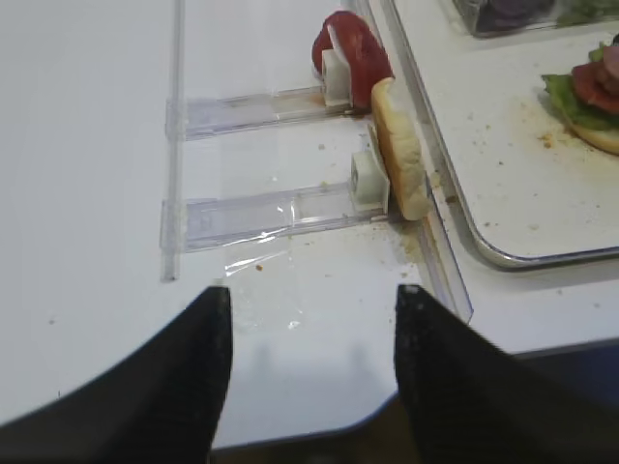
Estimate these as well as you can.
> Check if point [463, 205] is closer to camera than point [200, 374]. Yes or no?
no
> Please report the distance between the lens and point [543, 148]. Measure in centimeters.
34.6 cm
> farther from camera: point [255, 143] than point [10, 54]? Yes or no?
no
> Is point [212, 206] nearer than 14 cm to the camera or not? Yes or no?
no
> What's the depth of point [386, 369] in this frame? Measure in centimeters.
27.0 cm
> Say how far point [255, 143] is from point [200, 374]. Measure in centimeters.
29.0 cm
